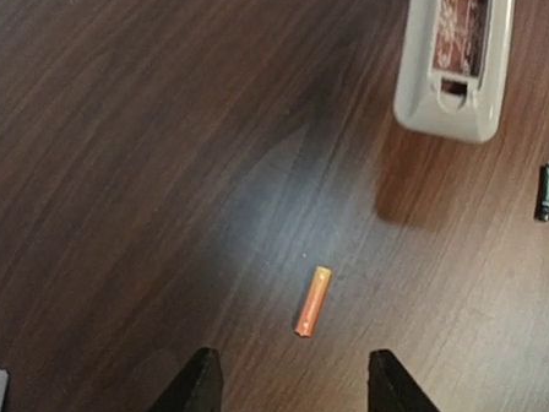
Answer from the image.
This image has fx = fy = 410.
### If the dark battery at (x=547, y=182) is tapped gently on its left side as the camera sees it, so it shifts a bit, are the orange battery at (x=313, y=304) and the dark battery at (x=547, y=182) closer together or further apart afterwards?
further apart

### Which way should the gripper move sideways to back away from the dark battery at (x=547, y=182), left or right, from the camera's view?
left

